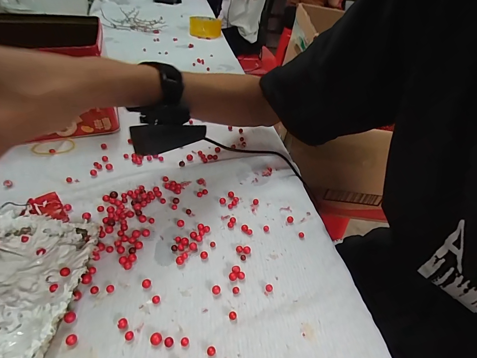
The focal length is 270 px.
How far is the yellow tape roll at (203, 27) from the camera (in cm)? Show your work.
Endpoints: (189, 27), (221, 27)
Actual size ≈ 11.1 cm
Size in the image = 221 − 189 = 32 px
Depth = focal length × actual size ÷ size in the image = 270 × 11.1 ÷ 32 = 93.7 cm
